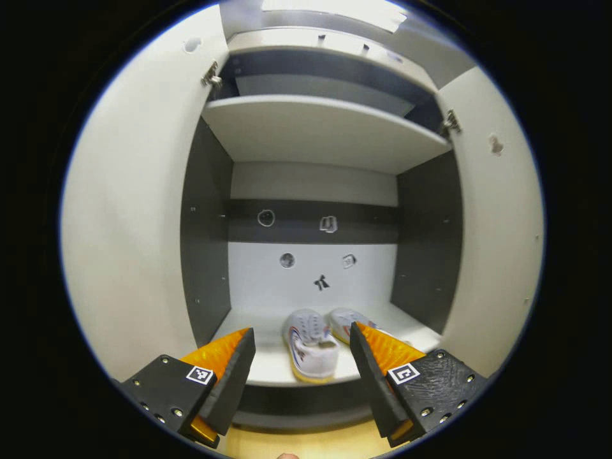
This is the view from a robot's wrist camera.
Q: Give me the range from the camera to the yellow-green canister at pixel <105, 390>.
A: I don't see the yellow-green canister anywhere in the frame.
Q: From this vantage point, how far off is the shoe cabinet at pixel <327, 131>?
A: It's roughly 33.1 cm from the lens.
Q: How far apart are the spot at pixel <363, 119> and the spot at pixel <340, 136> in real space, point to point?
A: Around 7.3 cm.
